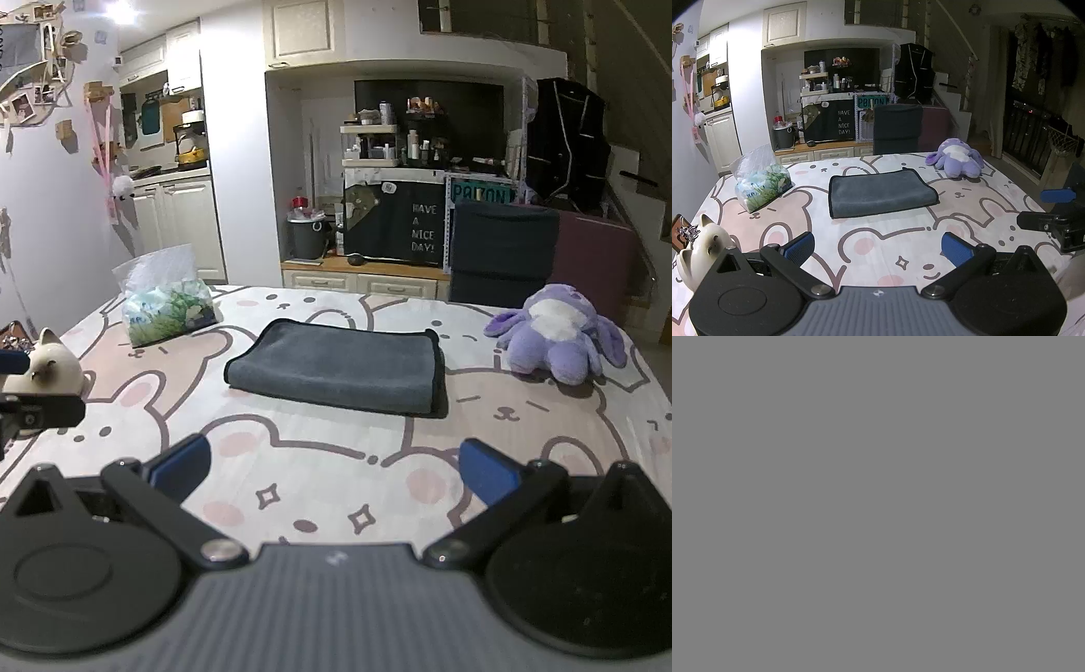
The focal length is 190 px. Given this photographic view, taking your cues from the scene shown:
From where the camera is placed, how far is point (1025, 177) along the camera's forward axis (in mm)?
2193

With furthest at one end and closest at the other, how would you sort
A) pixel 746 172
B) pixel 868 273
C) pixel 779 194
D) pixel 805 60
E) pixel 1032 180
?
1. pixel 1032 180
2. pixel 805 60
3. pixel 779 194
4. pixel 746 172
5. pixel 868 273

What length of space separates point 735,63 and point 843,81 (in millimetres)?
1305

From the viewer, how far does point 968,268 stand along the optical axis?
0.072 meters

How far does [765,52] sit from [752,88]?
440 mm

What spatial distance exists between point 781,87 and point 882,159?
6.958 feet

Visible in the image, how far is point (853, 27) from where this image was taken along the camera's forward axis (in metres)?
1.456

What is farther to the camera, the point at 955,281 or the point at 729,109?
the point at 729,109

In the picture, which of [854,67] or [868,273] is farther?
[854,67]

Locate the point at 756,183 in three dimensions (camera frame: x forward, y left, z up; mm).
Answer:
(473, 345, 14)

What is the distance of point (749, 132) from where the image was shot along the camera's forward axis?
1.822m

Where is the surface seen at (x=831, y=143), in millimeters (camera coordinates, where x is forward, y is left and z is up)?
(2250, 554, 549)

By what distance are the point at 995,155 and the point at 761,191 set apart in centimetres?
321.2

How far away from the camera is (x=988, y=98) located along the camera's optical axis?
255.8 cm

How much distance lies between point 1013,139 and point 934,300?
131.32 inches

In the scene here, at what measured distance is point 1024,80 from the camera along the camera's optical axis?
56.24 inches

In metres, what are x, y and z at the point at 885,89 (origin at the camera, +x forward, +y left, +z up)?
(2.028, -0.095, 1.155)

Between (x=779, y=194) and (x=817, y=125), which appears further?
(x=817, y=125)

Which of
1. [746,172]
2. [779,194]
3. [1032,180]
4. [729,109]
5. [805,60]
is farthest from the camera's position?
[1032,180]

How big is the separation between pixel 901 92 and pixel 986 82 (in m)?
1.657

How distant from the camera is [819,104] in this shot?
197.5 centimetres

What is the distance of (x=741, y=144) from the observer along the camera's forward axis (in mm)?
1867

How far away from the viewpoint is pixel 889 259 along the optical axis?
38.2cm
